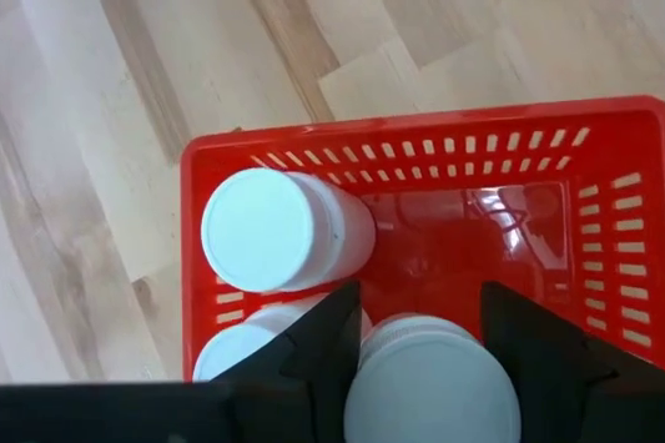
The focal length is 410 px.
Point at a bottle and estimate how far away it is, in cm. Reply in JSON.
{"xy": [433, 387], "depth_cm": 7.5}
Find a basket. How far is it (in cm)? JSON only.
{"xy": [631, 250], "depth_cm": 12.8}
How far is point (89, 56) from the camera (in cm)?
21.7
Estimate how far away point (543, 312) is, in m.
0.084
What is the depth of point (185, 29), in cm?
20.6
